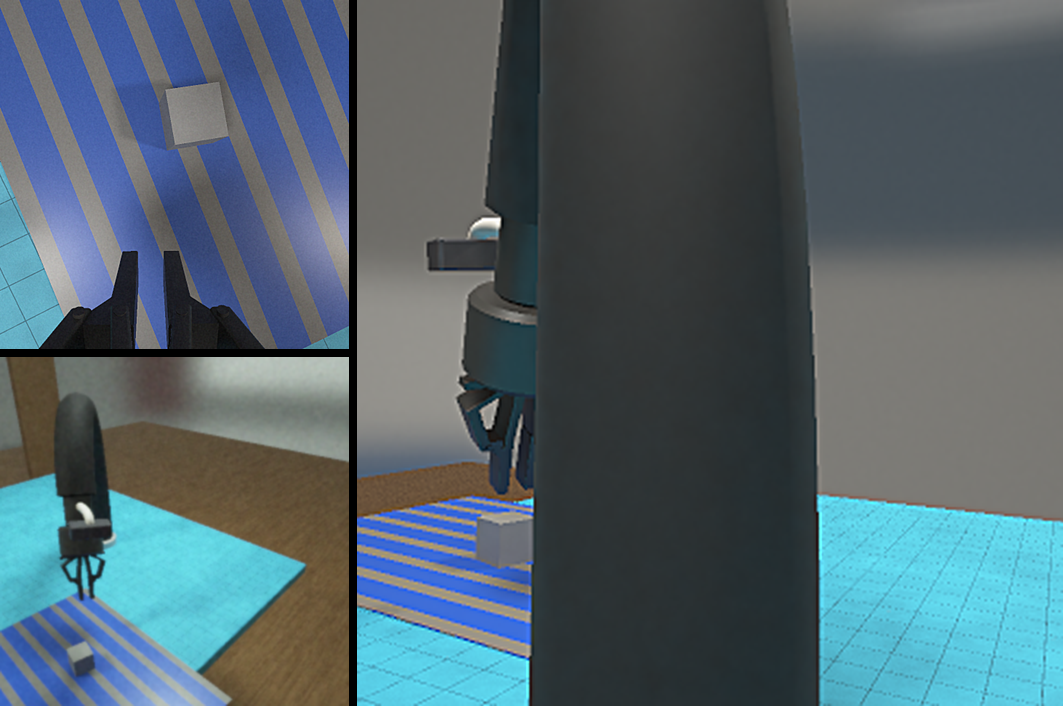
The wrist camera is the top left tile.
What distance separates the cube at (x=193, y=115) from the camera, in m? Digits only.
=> 0.209
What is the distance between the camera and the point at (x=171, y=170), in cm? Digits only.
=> 24.4
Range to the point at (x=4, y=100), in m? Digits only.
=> 0.224
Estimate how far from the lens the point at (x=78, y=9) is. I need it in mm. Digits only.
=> 235
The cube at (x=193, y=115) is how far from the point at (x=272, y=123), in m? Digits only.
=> 0.083
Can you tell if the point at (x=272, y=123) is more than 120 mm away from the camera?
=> yes
